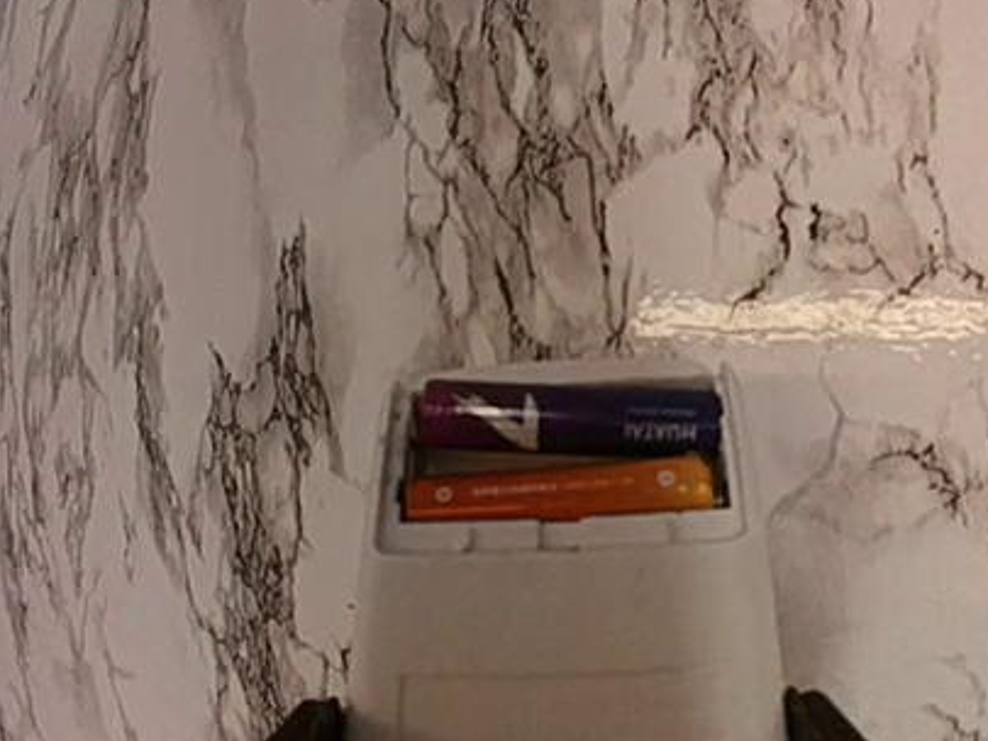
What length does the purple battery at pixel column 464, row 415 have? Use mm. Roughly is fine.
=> about 43 mm
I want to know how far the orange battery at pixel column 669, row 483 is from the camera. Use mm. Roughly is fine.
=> about 109 mm
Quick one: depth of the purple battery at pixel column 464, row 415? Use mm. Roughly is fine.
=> about 115 mm
